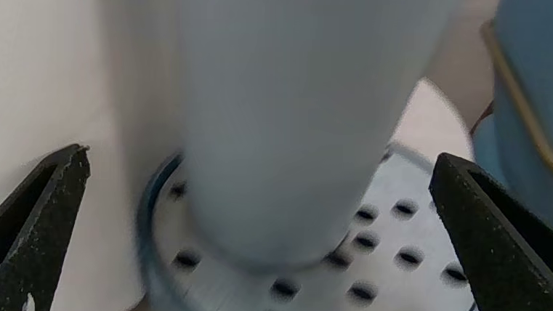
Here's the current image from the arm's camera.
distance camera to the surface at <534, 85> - 73.9 cm.
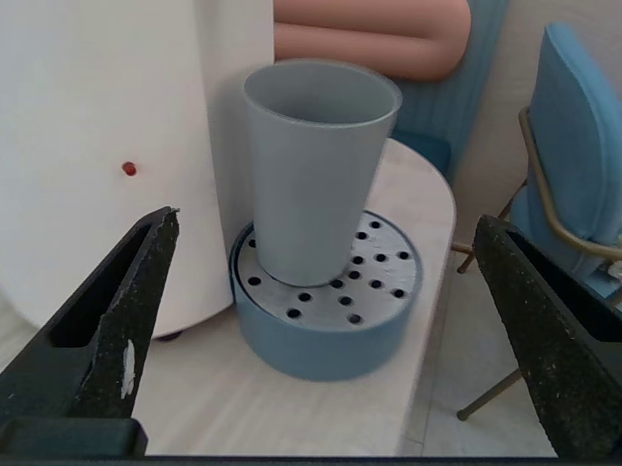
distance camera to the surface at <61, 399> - 6.8 cm.
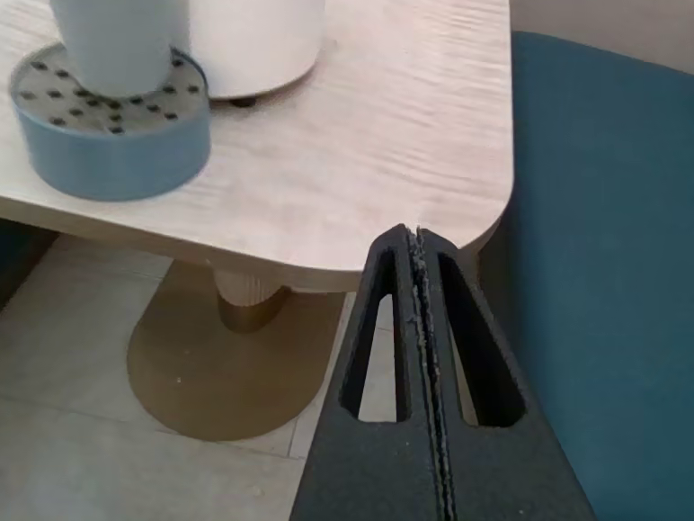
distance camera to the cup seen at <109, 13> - 32.2 cm.
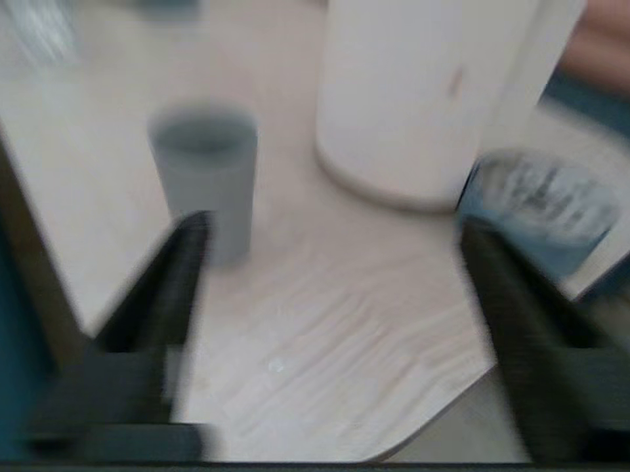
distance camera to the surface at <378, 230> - 40.3 cm.
